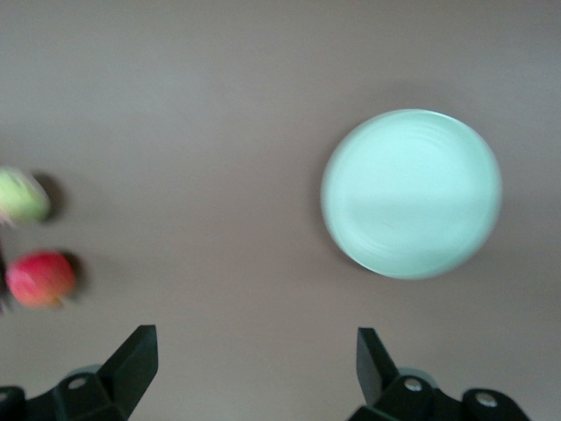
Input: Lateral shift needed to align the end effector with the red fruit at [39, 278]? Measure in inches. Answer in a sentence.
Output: The left/right displacement of the red fruit at [39, 278] relative to the tool tip is 12.6 inches left.
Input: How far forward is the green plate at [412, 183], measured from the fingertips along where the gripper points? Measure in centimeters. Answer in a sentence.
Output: Along the tool axis, the green plate at [412, 183] sits beyond the tool tip by 30.6 centimeters.
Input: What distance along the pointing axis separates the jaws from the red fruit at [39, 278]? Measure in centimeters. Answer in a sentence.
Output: The forward distance from the fingertips along the gripper's pointing direction to the red fruit at [39, 278] is 29.4 centimeters.
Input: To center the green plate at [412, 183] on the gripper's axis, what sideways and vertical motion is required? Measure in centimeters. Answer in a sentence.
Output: The alignment correction needed for the green plate at [412, 183] in the gripper frame is 19.1 centimeters right and 6.3 centimeters up.
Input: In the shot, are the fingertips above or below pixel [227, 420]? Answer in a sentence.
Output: The fingertips appear above pixel [227, 420] in the shot.
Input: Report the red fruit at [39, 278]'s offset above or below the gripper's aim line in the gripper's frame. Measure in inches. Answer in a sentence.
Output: The up/down move of the end effector in its own frame that lines it up with the red fruit at [39, 278] is 2.6 inches down.
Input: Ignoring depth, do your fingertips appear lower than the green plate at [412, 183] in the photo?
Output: Yes.
